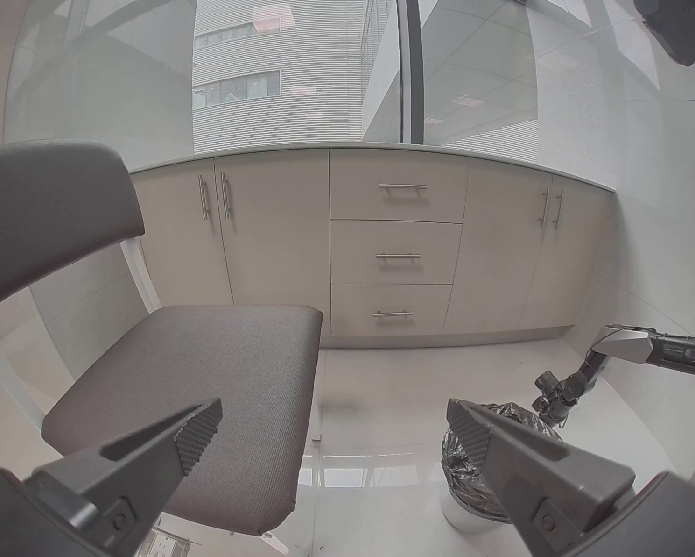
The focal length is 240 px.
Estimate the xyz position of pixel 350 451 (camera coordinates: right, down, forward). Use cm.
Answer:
(1.4, 48.8, 59.3)

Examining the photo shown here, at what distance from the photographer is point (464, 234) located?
788 mm

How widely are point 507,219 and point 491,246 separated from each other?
113 millimetres

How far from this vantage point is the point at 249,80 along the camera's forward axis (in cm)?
98.7

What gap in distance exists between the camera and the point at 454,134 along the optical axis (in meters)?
1.102

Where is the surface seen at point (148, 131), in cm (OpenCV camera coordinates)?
(-84.9, -65.1, 74.3)

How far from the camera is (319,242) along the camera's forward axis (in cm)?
78.4

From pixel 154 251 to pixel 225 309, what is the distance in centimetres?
61.8

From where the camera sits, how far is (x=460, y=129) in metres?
1.090

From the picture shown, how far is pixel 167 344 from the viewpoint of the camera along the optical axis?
32.6cm

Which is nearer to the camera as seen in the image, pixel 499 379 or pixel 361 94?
pixel 499 379

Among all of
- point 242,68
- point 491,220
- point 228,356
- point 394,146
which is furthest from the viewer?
point 242,68

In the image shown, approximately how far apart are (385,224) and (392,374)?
1.833 ft

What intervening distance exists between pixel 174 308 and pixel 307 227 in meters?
0.463

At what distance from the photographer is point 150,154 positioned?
786mm

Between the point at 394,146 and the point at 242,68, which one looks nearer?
the point at 394,146

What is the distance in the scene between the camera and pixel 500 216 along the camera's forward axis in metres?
0.764

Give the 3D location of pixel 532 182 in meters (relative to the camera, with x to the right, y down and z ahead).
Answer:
(0.668, -0.343, 0.718)

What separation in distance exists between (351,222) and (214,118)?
3.427ft

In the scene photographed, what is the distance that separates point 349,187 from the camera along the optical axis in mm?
718

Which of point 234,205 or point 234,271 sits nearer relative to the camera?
point 234,205

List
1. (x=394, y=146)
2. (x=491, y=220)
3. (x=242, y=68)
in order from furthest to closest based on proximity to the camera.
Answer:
(x=242, y=68), (x=491, y=220), (x=394, y=146)

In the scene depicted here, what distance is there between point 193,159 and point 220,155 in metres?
0.102
